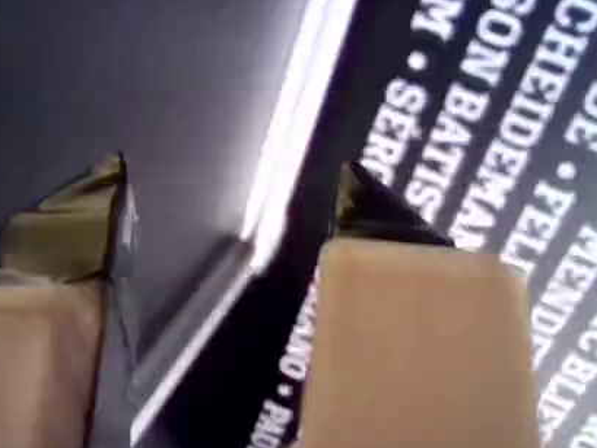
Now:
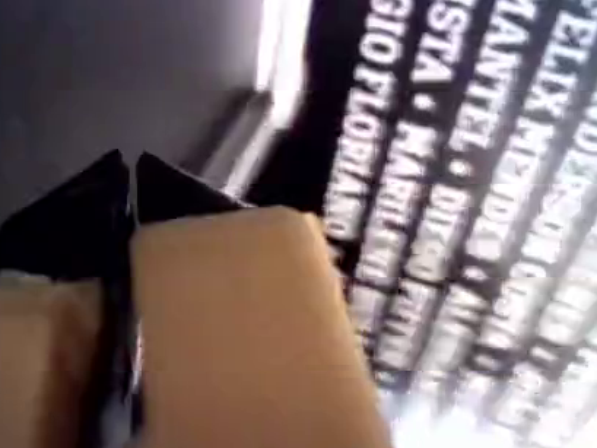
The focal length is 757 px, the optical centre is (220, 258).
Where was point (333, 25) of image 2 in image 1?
[318, 185]
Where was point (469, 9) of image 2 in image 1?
[443, 191]
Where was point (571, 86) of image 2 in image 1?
[531, 274]
